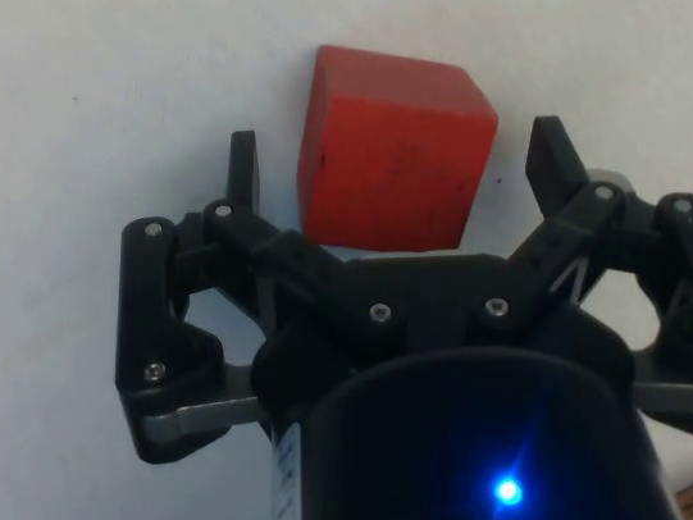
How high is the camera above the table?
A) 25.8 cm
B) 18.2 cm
A)
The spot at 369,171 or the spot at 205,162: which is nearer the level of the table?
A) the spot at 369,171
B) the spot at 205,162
B)
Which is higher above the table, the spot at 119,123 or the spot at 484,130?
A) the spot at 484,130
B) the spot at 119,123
A)
